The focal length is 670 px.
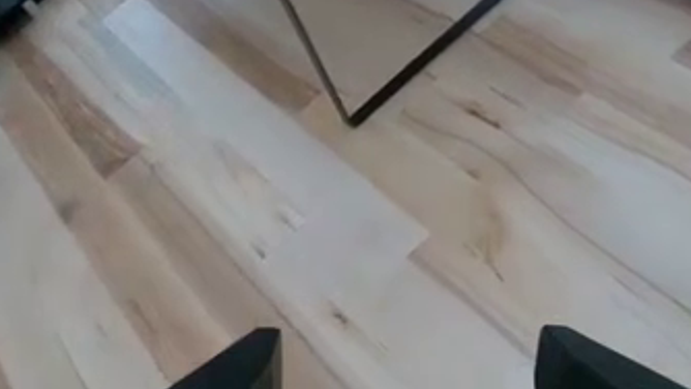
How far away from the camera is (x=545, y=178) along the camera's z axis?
393 millimetres

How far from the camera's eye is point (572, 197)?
38.0cm

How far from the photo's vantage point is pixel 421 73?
1.552ft

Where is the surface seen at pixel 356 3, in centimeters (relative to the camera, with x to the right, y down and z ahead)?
(0.9, -14.8, 53.8)

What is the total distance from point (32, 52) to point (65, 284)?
0.960ft

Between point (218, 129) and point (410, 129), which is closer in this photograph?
point (410, 129)

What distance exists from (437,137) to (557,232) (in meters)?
0.105

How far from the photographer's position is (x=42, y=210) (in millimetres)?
525

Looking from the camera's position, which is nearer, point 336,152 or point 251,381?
point 251,381

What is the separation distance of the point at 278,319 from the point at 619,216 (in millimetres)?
201

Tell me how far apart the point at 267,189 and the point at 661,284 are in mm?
250

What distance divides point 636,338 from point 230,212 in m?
0.265

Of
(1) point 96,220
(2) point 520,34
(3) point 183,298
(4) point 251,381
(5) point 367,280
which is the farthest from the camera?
(1) point 96,220

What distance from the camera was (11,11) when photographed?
2.234ft

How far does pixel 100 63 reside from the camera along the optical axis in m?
0.609

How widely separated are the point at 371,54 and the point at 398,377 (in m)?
0.247

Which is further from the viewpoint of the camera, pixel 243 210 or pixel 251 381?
pixel 243 210

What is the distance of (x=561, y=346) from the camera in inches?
3.75

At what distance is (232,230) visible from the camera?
44.9 cm

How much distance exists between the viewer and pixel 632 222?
0.360 meters

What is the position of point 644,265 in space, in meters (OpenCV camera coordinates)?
(0.154, 0.037, 0.344)

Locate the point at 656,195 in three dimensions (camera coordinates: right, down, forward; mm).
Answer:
(169, 1, 364)

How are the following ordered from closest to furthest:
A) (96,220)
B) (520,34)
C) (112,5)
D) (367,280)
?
(367,280) < (520,34) < (96,220) < (112,5)
